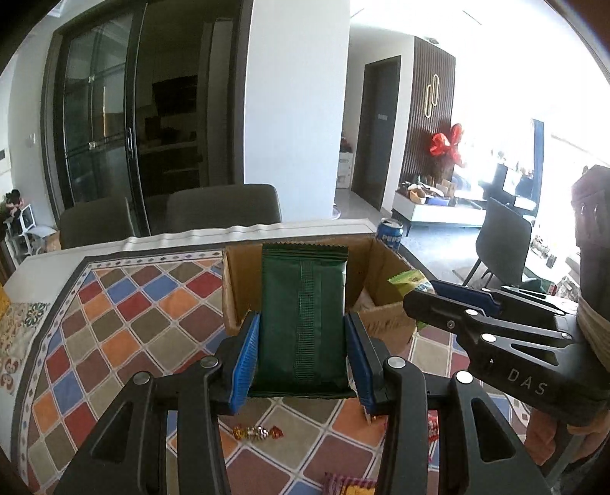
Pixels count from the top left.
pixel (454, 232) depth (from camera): 267.1cm.
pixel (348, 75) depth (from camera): 308.9cm.
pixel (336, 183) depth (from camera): 367.0cm.
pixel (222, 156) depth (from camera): 138.7cm.
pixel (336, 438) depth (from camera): 22.0cm.
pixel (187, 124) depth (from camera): 263.5cm.
